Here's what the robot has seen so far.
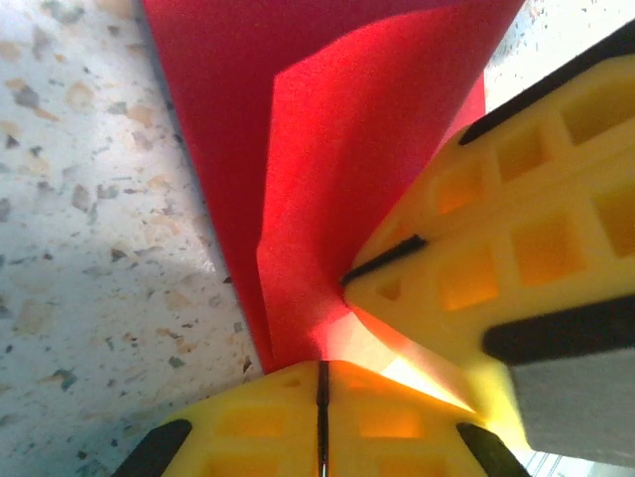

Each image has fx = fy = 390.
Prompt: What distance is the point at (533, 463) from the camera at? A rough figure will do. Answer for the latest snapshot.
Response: ~23cm

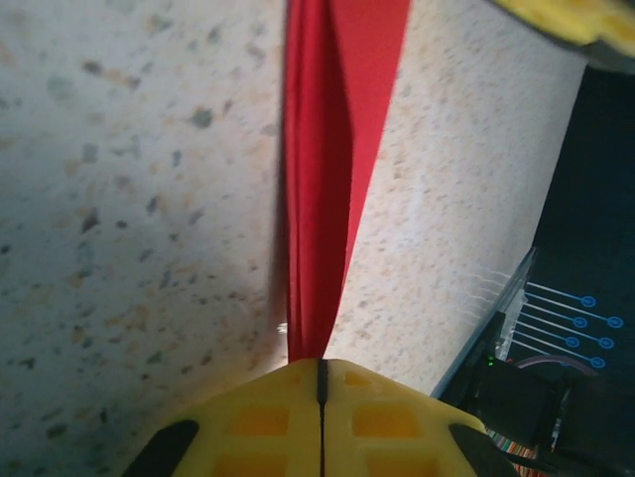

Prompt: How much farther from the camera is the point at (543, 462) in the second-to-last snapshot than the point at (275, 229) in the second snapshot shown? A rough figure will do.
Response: 16cm

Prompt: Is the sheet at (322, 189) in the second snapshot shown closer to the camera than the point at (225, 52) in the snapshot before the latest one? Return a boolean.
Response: false

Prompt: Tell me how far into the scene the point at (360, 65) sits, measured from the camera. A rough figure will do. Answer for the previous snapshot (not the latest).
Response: ~8cm

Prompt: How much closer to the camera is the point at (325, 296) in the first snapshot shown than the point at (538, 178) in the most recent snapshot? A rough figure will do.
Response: 31cm

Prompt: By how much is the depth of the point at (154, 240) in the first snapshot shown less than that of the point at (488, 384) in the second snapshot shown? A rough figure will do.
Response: 28cm

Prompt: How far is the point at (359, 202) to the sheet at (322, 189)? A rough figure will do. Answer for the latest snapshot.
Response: ~2cm

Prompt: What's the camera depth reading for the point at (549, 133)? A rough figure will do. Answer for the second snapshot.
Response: ~37cm

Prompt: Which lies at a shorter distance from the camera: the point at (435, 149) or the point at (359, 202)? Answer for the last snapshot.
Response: the point at (359, 202)

